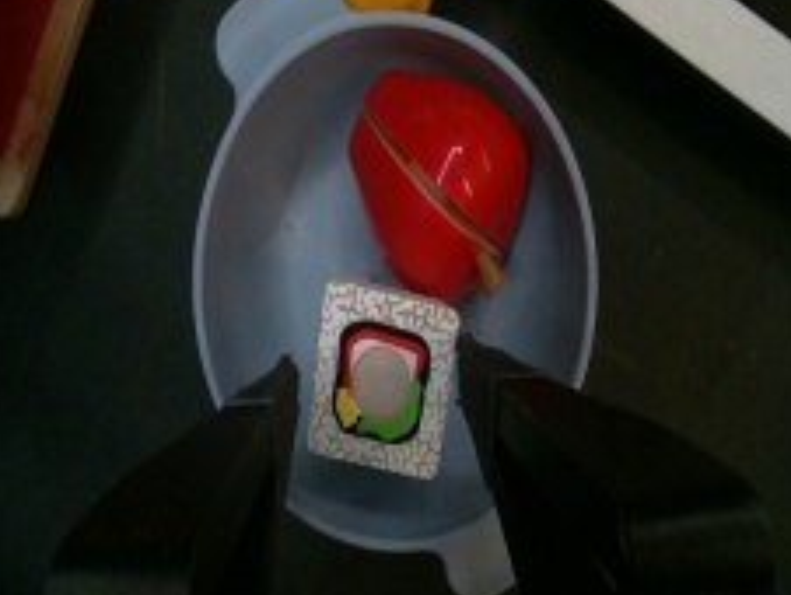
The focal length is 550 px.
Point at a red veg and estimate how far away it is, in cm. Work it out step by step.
Pixel: (442, 176)
Endpoints: (351, 157), (520, 213)
Size in the image = √((520 - 351)² + (213 - 157)²) = 178 px
True size ≈ 5.7 cm
Distance = focal length × true size / size in the image = 550 × 5.7 / 178 = 17.6 cm
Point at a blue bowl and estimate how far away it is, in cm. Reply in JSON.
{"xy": [271, 260], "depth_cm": 21.1}
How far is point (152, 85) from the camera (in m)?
0.226
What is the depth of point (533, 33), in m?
0.218
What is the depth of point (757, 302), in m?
0.220
